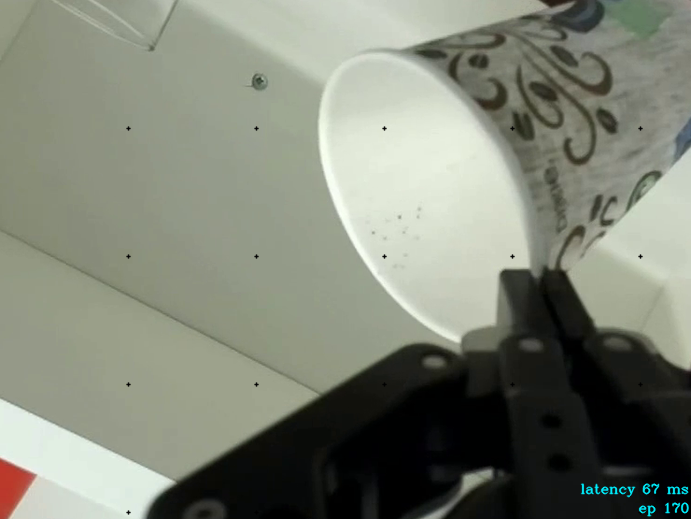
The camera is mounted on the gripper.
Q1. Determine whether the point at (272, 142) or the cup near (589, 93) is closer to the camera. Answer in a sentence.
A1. It's the cup near (589, 93).

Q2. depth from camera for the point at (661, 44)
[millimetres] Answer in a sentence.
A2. The depth is 194 mm.

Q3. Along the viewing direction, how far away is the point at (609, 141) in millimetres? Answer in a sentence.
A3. I'd estimate 170 mm.

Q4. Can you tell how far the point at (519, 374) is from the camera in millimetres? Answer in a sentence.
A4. Its depth is about 113 mm.

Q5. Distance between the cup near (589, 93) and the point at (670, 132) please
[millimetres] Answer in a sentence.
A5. That's roughly 40 mm.

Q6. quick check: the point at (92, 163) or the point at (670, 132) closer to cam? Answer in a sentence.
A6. The point at (670, 132) is closer.

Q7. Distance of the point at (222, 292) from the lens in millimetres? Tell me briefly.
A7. About 559 mm.

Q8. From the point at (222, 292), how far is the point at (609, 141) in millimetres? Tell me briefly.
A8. Best guess: 426 mm.

